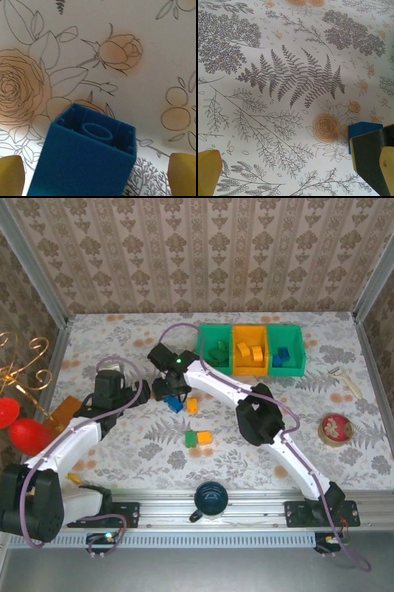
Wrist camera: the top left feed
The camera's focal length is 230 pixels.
Operator: In image space from the wrist cam, does the gripper go up or down toward the blue brick located at 83,162?
(A) up
(B) down
Robot: A
